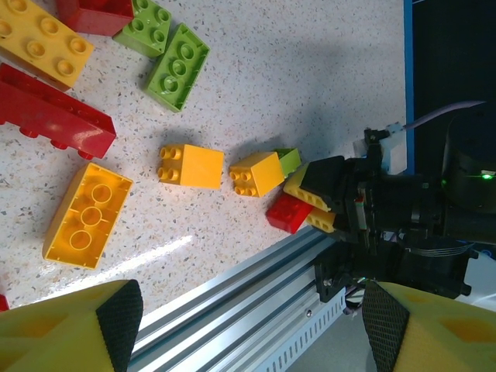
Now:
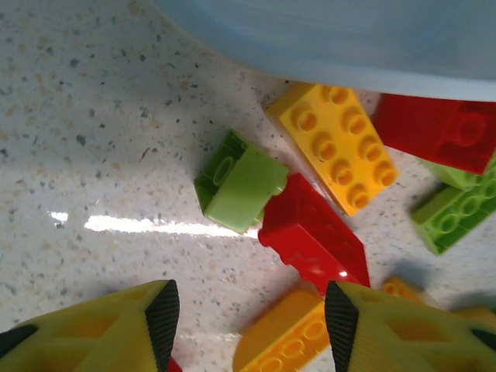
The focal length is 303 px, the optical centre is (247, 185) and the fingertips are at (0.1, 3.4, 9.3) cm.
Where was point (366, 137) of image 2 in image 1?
[39, 16]
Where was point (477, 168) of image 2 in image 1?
[120, 8]
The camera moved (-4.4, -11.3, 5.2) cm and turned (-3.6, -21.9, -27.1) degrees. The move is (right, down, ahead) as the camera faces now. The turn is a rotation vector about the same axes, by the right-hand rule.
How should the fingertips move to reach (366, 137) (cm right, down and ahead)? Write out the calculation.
Match in image 1: (39, 16)
Lens distortion: small
Without the rotation = (39, 16) rotated by (3.6, 21.9, 27.1) degrees = (261, -34)
Disparity in y = -34 − 137 = -171 px
Pixels from centre = -34 − 185 = -219 px
Depth = (focal length × move down − pixels from centre × move ahead) / disparity = (303 × (-11.3) − (-219) × 5.2) / (-171) = (-3423.9 − (-1138.8)) / (-171) = -2285.1 / (-171) = 13.4 cm
Right of the camera = (x − centre x) × depth / focal length = (366 − 247) × 13.4 / 303 = 5.3 cm
Down from the camera = (y − centre y) × depth / focal length = (137 − 185) × 13.4 / 303 = -2.1 cm
Offset = (right, down, depth) − fingertips = (5.3, -2.1, 13.4) − (0.1, 3.4, 9.3) = (5.2, -5.5, 4.1) cm
Between the fingers? no
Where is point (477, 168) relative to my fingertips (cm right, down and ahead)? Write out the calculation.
Match in image 1: (120, 8)
Lens distortion: small
Without the rotation = (120, 8) rotated by (3.6, 21.9, 27.1) degrees = (334, -25)
Disparity in y = -25 − 168 = -193 px
Pixels from centre = -25 − 185 = -210 px
Depth = (focal length × move down − pixels from centre × move ahead) / disparity = (303 × (-11.3) − (-210) × 5.2) / (-193) = (-3423.9 − (-1092)) / (-193) = -2331.9 / (-193) = 12.1 cm
Right of the camera = (x − centre x) × depth / focal length = (477 − 247) × 12.1 / 303 = 9.2 cm
Down from the camera = (y − centre y) × depth / focal length = (168 − 185) × 12.1 / 303 = -0.7 cm
Offset = (right, down, depth) − fingertips = (9.2, -0.7, 12.1) − (0.1, 3.4, 9.3) = (9.1, -4.1, 2.8) cm
Between the fingers? no
